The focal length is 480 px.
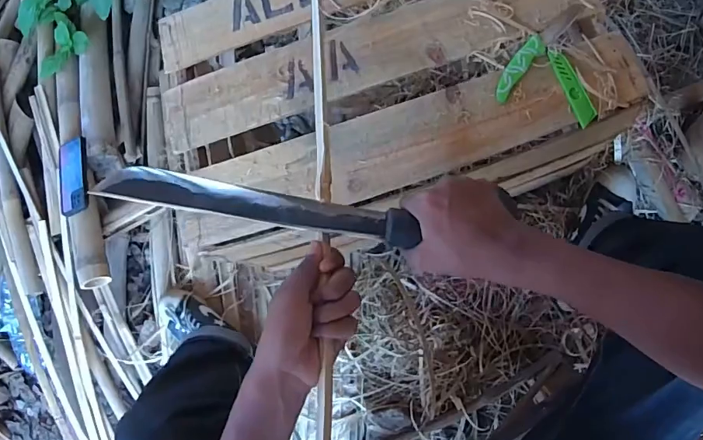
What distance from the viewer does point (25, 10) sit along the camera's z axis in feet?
3.099

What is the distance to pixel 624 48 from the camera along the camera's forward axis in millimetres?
506

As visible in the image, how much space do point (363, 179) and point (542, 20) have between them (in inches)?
11.91

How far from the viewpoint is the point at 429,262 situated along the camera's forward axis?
16.49 inches

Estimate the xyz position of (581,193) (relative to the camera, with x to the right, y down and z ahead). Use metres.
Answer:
(0.433, -0.033, 0.821)

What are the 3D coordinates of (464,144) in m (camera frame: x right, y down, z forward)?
(0.128, -0.081, 0.519)

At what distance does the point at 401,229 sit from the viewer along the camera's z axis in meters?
0.423

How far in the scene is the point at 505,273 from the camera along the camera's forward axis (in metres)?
0.379

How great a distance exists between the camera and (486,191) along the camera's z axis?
41.7 centimetres

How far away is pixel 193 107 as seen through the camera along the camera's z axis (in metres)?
0.575

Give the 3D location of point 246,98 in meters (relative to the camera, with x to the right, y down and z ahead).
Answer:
(-0.128, -0.148, 0.563)

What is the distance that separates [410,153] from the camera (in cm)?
52.7

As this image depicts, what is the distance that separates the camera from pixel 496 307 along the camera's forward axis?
0.818m
